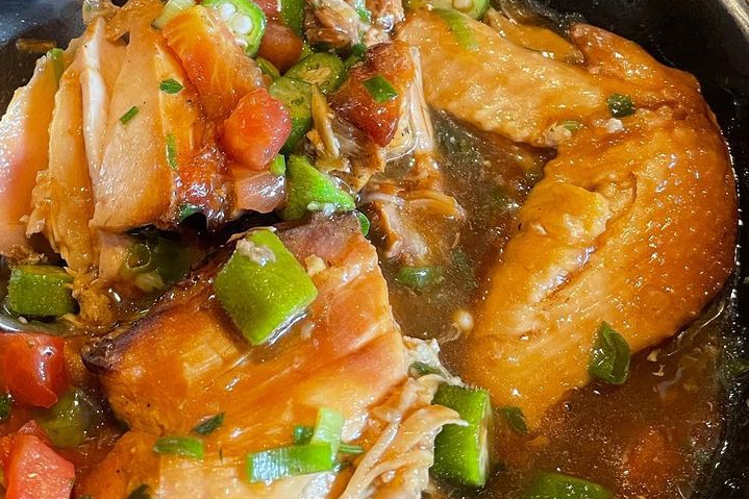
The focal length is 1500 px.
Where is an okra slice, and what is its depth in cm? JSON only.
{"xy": [464, 440], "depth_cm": 30.4}
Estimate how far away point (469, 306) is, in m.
0.330
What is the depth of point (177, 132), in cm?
32.5
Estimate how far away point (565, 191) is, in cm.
33.6
